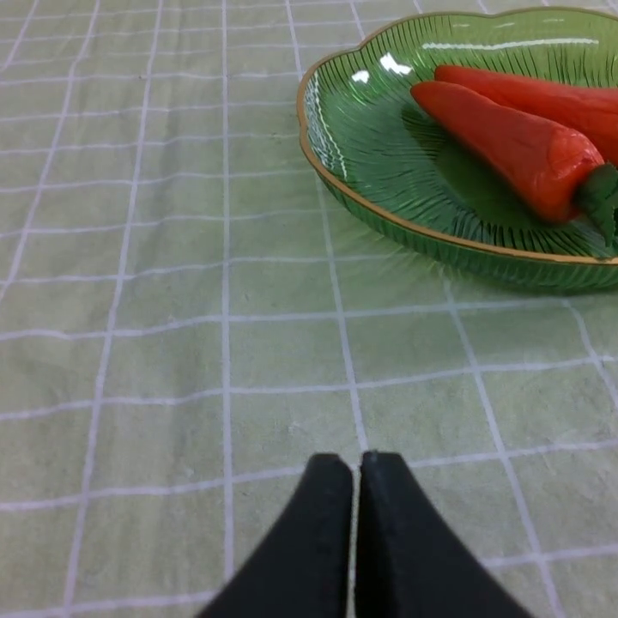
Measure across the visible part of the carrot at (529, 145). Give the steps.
True size: about 3.3 cm
Opposite edges: (501, 175), (552, 121)
Size in the image = sqrt((552 - 501)^2 + (175 - 121)^2) = 74 px
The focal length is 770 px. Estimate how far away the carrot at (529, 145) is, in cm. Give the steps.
Depth = focal length * true size / size in the image = 770 * 3.3 / 74 = 34.3 cm
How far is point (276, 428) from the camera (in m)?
0.279
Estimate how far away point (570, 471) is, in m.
0.264
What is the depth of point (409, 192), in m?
0.391
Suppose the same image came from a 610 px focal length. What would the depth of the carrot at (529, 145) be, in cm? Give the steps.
Depth = focal length * true size / size in the image = 610 * 3.3 / 74 = 27.2 cm
